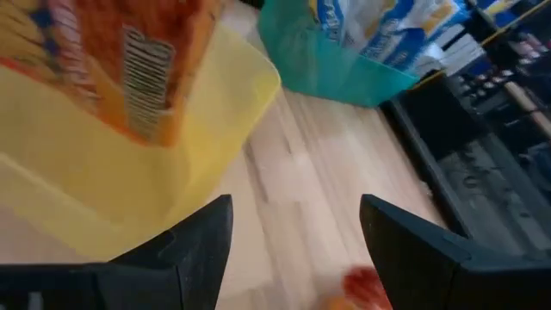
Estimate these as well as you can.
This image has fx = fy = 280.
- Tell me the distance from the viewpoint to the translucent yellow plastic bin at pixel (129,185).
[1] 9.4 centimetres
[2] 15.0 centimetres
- 2
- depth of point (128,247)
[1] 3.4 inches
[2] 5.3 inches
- 2
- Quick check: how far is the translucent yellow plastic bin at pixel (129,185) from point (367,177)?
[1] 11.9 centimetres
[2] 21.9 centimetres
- 2
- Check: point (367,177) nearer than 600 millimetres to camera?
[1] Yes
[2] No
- 1
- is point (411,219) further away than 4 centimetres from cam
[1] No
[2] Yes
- 2
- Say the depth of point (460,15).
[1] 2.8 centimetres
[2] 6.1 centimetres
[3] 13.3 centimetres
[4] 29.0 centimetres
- 4
